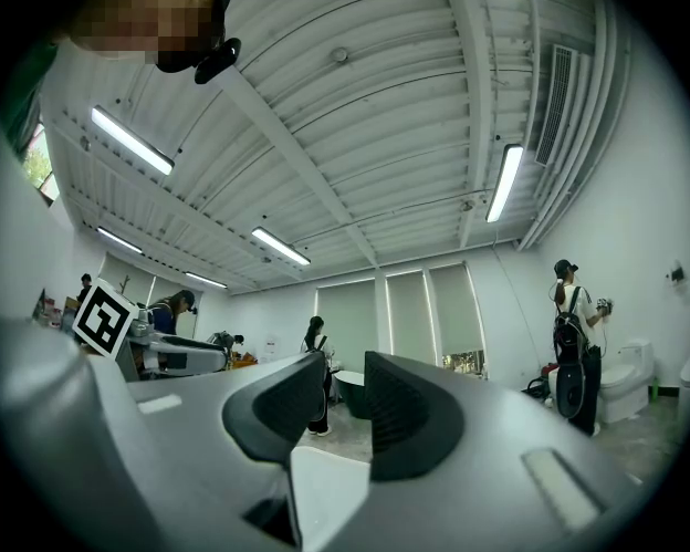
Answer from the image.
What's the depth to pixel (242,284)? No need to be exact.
453 centimeters.
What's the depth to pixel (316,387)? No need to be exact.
10 centimeters.
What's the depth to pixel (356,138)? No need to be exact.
135 centimeters.
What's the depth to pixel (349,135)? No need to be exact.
132 centimeters.
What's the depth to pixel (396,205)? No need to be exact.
220 centimeters.
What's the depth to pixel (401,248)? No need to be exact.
327 centimeters.
